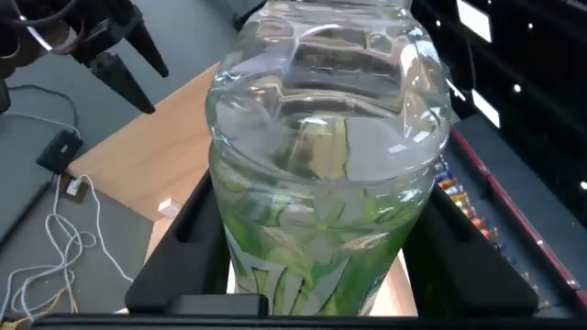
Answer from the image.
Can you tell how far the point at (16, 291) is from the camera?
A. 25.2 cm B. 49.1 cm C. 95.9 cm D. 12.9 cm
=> C.
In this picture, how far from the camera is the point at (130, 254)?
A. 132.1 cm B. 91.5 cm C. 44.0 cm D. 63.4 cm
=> A.
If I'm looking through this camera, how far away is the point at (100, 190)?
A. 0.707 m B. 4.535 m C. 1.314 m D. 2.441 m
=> C.
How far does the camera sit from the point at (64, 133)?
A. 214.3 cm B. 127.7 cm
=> B.
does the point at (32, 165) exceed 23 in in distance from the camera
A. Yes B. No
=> A.
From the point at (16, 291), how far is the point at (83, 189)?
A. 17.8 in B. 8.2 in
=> A.
